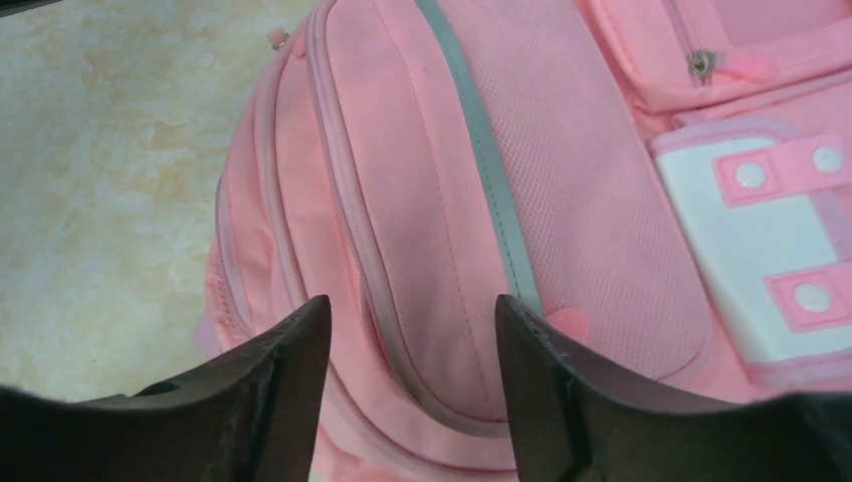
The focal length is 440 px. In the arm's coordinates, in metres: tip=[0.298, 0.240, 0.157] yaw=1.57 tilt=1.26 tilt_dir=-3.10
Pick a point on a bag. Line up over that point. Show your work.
Bag: pixel (572, 155)
Going straight down, the gripper lands at: (423, 318)
Gap right in the image ≈ 0.067 m
Gap up in the image ≈ 0.074 m
Image right, in the arm's axes = (cos(yaw), sin(yaw)) = (cos(1.57), sin(1.57)) = (0.001, 1.000)
Image up, in the arm's axes = (-sin(yaw), cos(yaw)) = (-1.000, 0.001)
Move = gap right · image right + gap up · image up = 0.067 · (0.001, 1.000) + 0.074 · (-1.000, 0.001) = (-0.074, 0.067) m
Goal = tip + move = (0.298, 0.240) + (-0.074, 0.067) = (0.224, 0.307) m
Length of the move = √((-0.074)² + 0.067²) = 0.100 m
Lined up before moving (within 0.02 m)? 0.100 ≥ 0.02, so no
